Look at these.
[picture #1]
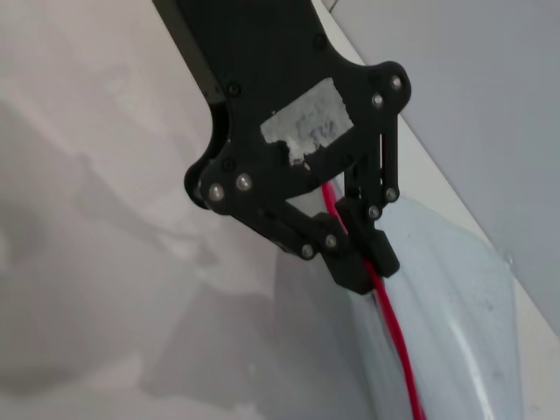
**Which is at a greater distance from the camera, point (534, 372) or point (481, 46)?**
point (481, 46)

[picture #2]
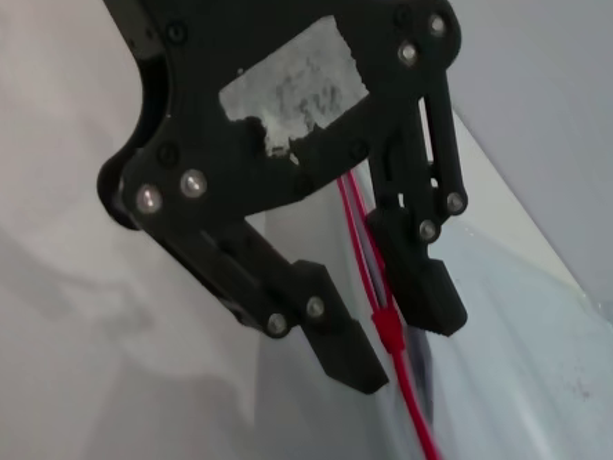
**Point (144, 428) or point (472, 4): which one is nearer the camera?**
point (144, 428)

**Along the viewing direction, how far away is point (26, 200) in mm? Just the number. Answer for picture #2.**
306

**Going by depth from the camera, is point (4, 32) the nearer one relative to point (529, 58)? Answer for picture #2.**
Yes.

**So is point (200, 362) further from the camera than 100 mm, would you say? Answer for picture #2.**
Yes.

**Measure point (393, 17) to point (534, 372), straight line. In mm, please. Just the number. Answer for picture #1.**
340

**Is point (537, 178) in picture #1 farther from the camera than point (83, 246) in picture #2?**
Yes.

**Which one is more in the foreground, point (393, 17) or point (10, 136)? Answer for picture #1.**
point (10, 136)

